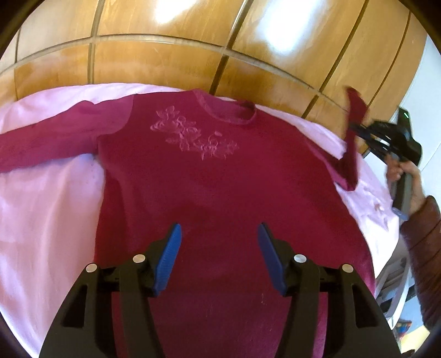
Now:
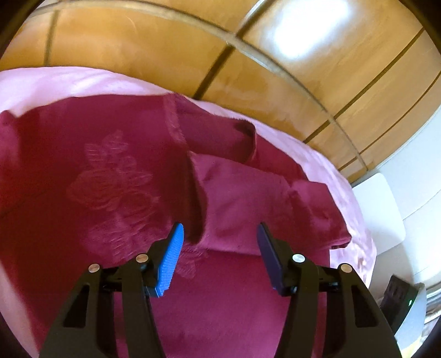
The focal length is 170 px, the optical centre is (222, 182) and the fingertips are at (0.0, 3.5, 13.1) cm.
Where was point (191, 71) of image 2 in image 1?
[203, 79]
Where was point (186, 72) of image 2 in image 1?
[199, 79]
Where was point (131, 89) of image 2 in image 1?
[170, 89]
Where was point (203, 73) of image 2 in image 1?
[211, 78]
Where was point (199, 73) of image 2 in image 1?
[208, 79]
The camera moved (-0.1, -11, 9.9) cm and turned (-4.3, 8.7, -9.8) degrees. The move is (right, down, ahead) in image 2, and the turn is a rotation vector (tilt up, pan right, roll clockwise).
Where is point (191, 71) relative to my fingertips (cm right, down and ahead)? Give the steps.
Same point in image 1: (203, 79)
Lens distortion: too large to triangulate
Depth by eye: about 25.4 cm
Right of the camera: about -5.5 cm
Down from the camera: about -19.8 cm
From the fingertips = (right, down, depth) - fingertips = (-5.5, -19.8, 25.4) - (0.0, 3.5, 13.1) = (-5.5, -23.3, 12.3) cm
Between the fingers? no
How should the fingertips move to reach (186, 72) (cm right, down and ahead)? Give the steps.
Same point in image 1: (199, 79)
Lens distortion: too large to triangulate
Depth by eye: about 25.2 cm
Right of the camera: about -6.4 cm
Down from the camera: about -19.7 cm
From the fingertips = (right, down, depth) - fingertips = (-6.4, -19.7, 25.2) - (0.0, 3.5, 13.1) = (-6.4, -23.2, 12.1) cm
Between the fingers? no
